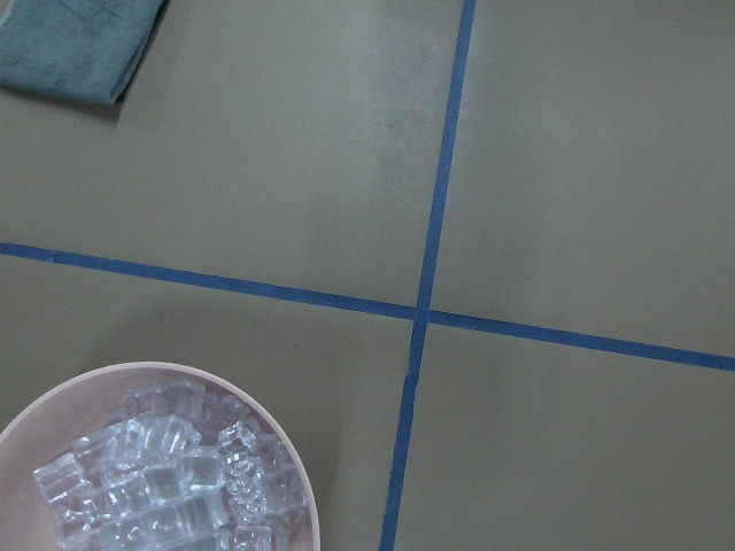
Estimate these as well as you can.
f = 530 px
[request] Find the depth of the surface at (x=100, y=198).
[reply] Roughly 42.1 centimetres
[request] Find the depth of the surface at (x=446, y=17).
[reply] Roughly 44.1 centimetres
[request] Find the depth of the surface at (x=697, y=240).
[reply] Roughly 40.8 centimetres
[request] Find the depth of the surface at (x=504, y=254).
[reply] Roughly 40.9 centimetres
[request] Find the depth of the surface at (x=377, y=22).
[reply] Roughly 44.1 centimetres
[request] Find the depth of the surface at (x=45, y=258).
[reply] Roughly 41.4 centimetres
